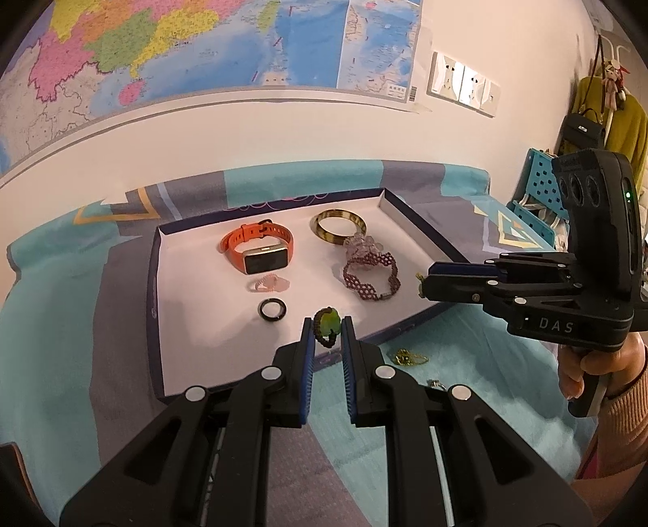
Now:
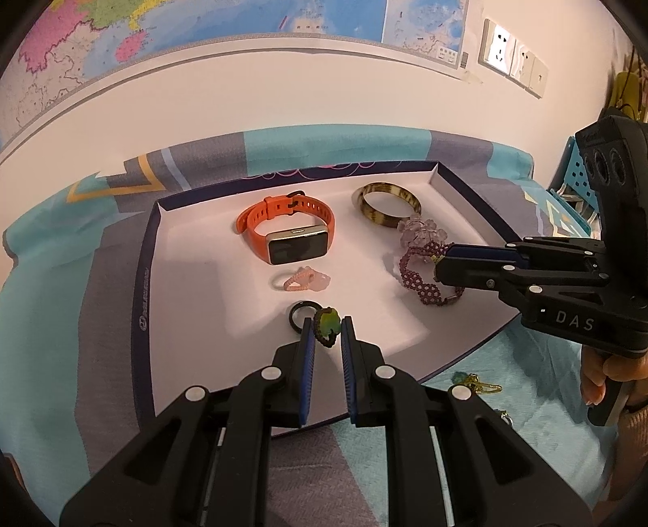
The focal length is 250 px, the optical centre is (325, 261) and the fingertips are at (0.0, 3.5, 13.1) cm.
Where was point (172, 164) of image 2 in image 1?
[166, 197]
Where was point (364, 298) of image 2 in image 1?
[315, 296]
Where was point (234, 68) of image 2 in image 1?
[215, 117]
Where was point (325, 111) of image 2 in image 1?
[289, 151]
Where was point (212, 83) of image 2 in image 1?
[198, 129]
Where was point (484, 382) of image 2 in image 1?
[413, 354]
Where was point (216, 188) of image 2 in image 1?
[203, 217]
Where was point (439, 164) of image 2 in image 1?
[385, 190]
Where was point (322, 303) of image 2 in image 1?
[283, 299]
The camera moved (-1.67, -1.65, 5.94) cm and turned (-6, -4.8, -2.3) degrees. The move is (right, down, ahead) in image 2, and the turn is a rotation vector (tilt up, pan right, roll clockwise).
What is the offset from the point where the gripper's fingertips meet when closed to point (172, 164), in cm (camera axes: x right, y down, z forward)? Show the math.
In image 1: (166, 197)
Lens distortion: too large to triangulate
Depth ≈ 21.4 cm
Right of the camera ≈ -16.3 cm
Down from the camera ≈ -10.3 cm
Offset = (right, down, depth) - fingertips = (-16.3, -10.3, 21.4) - (0.0, 3.5, 13.1) = (-16.3, -13.8, 8.3) cm
Between the fingers? no
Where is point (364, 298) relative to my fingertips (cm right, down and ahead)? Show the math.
In image 1: (315, 296)
Lens distortion: small
Corrected for the turn = (315, 296) rotated by (6, 4.8, 2.3) degrees = (335, 270)
Parallax in x = 335 - 364 = -29 px
Pixels from centre = 335 - 325 = 10 px
Depth = (focal length · move right - pixels from centre · move ahead) / parallax = (250 · (-1.67) - 10 · 5.94) / (-29) = (-417.5 - 59.4) / (-29) = -476.9 / (-29) = 16.4 cm
Right of the camera = (x - centre x) · depth / focal length = (364 - 325) · 16.4 / 250 = 2.6 cm
Down from the camera = (y - centre y) · depth / focal length = (298 - 261) · 16.4 / 250 = 2.4 cm
Offset = (right, down, depth) - fingertips = (2.6, 2.4, 16.4) - (0.0, 3.5, 13.1) = (2.6, -1.1, 3.3) cm
Between the fingers? no
